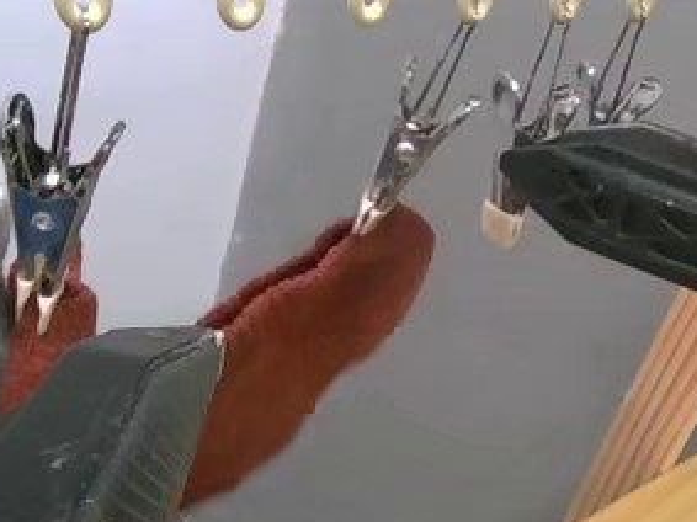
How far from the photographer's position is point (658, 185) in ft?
0.747

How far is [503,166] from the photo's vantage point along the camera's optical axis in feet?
0.812

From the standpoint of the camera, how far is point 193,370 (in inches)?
3.62

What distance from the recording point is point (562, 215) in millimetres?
242

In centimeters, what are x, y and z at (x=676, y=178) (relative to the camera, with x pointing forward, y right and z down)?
(22.9, 7.9, -2.0)

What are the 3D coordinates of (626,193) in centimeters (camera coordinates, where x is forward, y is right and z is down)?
(23.0, 6.7, -1.6)

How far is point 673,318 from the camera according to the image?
1.950ft

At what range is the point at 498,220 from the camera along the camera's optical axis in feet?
0.856

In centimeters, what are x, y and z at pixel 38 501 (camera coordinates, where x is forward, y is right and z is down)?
(6.6, -2.1, 1.6)

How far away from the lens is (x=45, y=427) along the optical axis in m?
0.074

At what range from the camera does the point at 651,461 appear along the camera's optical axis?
0.623 meters

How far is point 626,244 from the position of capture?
0.774 ft
